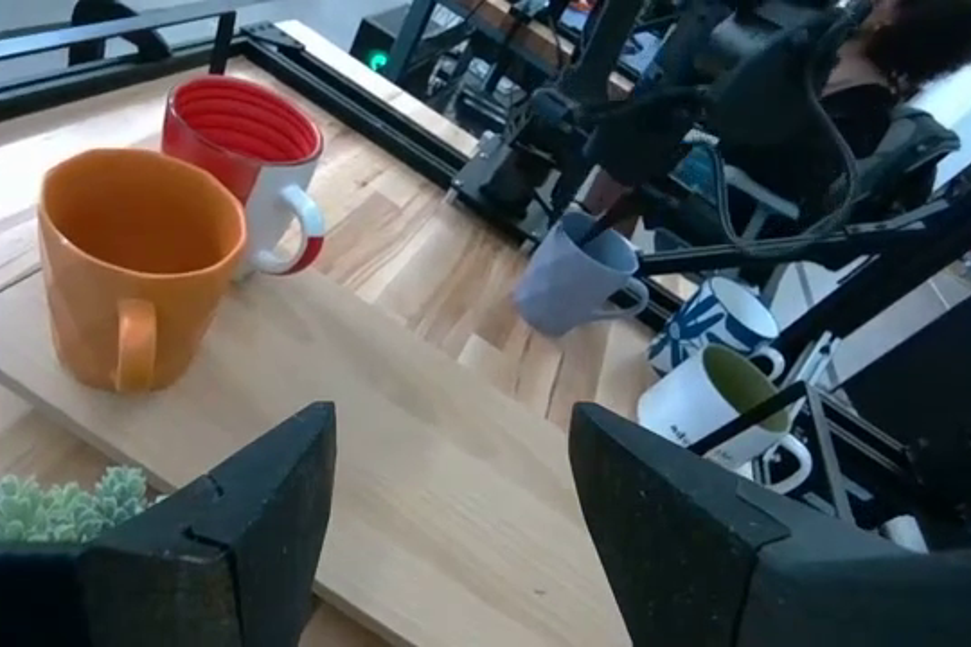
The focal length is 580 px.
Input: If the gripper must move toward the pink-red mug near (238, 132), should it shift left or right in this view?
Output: Left
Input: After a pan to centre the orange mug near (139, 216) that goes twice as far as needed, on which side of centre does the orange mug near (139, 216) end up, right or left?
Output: Right
